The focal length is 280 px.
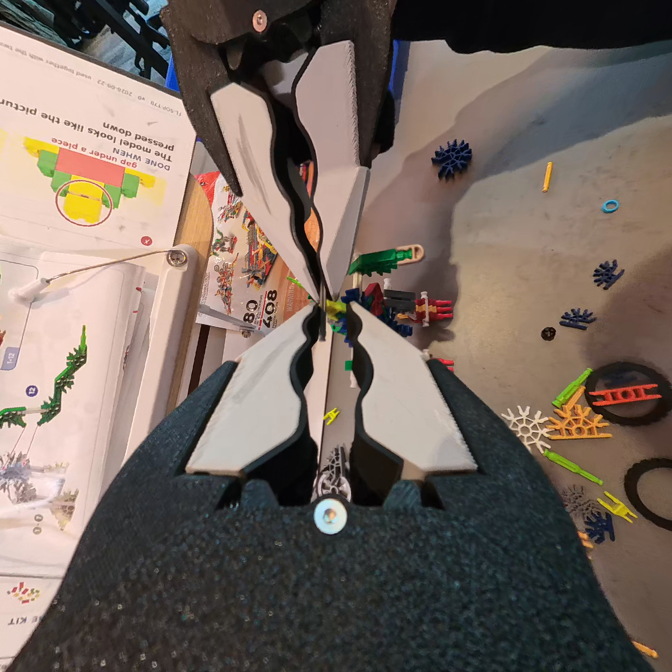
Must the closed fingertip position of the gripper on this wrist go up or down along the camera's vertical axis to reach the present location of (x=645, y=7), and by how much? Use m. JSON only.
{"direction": "up", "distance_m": 0.183}

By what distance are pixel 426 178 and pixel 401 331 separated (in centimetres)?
19.9

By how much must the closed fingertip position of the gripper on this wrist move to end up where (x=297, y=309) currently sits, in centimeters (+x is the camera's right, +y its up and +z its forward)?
(-4.6, 1.5, 18.3)

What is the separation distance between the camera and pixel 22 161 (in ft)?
0.566

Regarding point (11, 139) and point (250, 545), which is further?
point (11, 139)

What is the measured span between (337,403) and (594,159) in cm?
31.6

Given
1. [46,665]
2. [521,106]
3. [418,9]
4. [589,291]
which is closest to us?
[46,665]

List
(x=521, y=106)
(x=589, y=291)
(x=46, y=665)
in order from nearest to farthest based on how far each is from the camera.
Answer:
1. (x=46, y=665)
2. (x=589, y=291)
3. (x=521, y=106)

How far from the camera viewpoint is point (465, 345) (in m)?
0.259

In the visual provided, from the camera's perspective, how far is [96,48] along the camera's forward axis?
2664mm

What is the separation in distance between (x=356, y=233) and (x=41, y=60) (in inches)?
8.97

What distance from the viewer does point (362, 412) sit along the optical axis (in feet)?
0.250

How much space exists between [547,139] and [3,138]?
40.2 centimetres

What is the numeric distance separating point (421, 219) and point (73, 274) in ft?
0.953

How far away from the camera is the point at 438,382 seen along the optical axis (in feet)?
0.283

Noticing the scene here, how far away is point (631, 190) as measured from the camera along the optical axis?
0.220m

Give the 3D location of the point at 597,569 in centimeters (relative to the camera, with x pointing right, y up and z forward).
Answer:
(18.5, -16.5, 19.9)

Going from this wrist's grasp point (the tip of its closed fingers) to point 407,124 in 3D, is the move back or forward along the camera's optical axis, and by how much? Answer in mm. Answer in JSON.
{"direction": "forward", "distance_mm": 167}

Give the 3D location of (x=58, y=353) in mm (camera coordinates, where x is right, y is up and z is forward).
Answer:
(-166, -11, 169)

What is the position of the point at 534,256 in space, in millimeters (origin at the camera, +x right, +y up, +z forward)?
(172, 69, 244)

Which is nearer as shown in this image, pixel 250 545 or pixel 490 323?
pixel 250 545

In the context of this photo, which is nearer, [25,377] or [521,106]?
[25,377]

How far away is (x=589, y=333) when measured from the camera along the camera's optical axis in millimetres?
220

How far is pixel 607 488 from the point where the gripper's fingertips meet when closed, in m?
0.237

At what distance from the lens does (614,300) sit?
21.6 centimetres

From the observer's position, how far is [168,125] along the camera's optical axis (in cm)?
19.5

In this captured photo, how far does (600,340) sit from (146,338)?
0.328 meters
